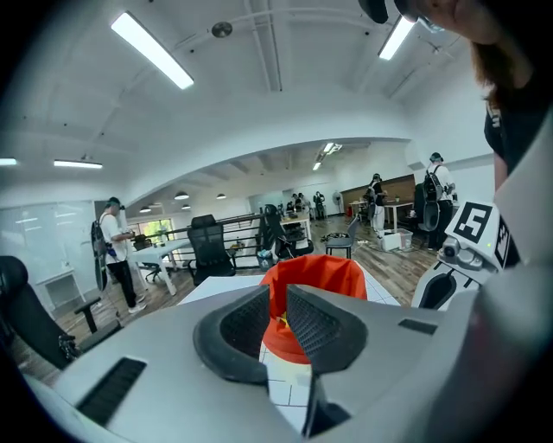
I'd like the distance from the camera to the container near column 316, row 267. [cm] Around 25 cm.
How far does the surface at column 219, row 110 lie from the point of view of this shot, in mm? It's roughly 2042 mm from the lens.
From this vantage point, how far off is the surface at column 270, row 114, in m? The surface at column 270, row 114 sits about 2.02 m away.
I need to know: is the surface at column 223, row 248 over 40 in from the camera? Yes
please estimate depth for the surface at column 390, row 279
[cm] That's 130 cm.
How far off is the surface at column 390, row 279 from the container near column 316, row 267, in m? About 1.86 m apart.
